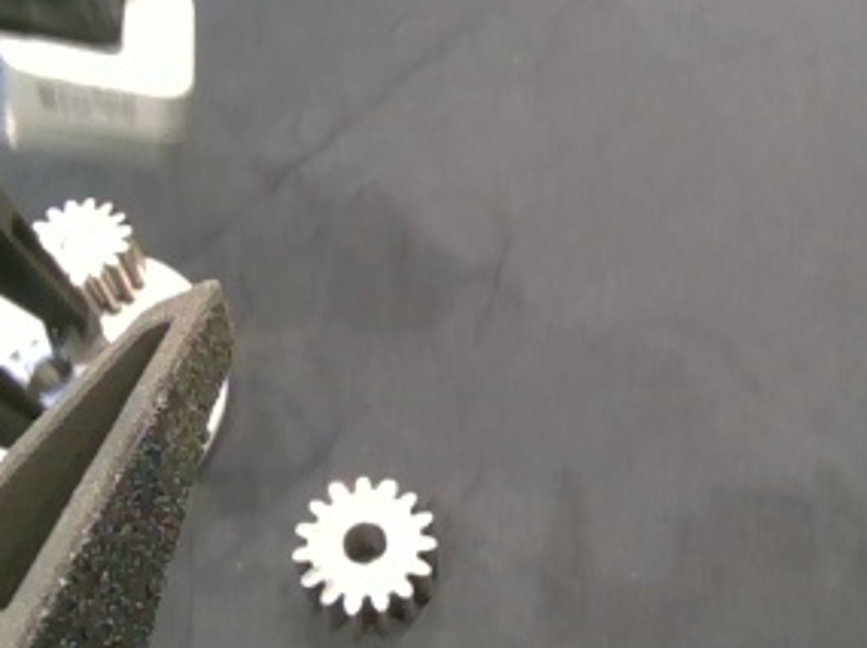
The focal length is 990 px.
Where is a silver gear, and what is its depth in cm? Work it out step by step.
Location: (366, 555)
Edges: (356, 624), (373, 485)
Apparent span = √((373 - 356)² + (624 - 485)²) = 140 px
Real span ≈ 4.9 cm
Depth = focal length · real span / apparent span = 990 · 4.9 / 140 = 34.6 cm
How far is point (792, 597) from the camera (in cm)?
37.9
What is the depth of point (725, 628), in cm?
37.2
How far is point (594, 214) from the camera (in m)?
0.47
